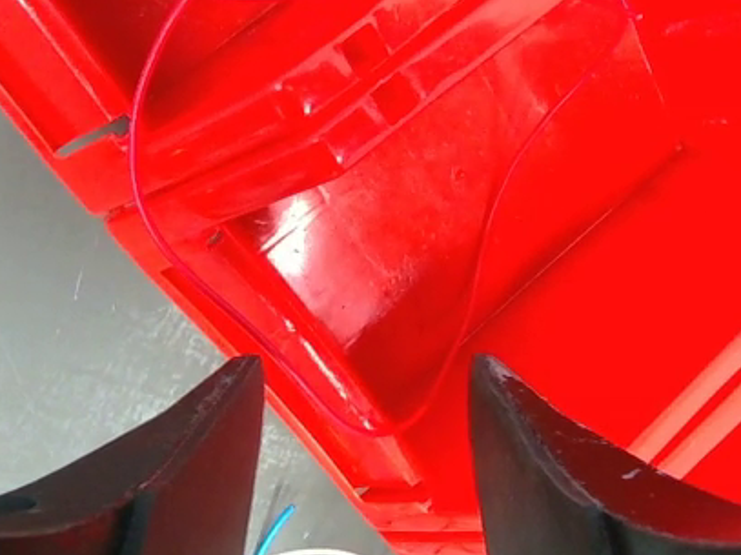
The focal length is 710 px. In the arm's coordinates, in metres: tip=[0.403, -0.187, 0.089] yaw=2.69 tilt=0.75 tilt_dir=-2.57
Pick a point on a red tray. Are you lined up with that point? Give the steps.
Red tray: pixel (645, 48)
Spot straight below the gripper: (316, 336)
Error right in the image ≈ 0.132 m
Error up in the image ≈ 0.071 m
Image right, in the arm's axes = (cos(yaw), sin(yaw)) = (cos(2.69), sin(2.69)) = (-0.900, 0.436)
Image up, in the arm's axes = (-sin(yaw), cos(yaw)) = (-0.436, -0.900)
Move = error right × image right + error up × image up = 0.132 × (-0.900, 0.436) + 0.071 × (-0.436, -0.900) = (-0.150, -0.006) m
Goal = tip + move = (0.403, -0.187) + (-0.150, -0.006) = (0.253, -0.193) m
Distance to move = √((-0.150)² + (-0.006)²) = 0.150 m
Lined up (within 0.02 m)? 0.150 ≥ 0.02, so no
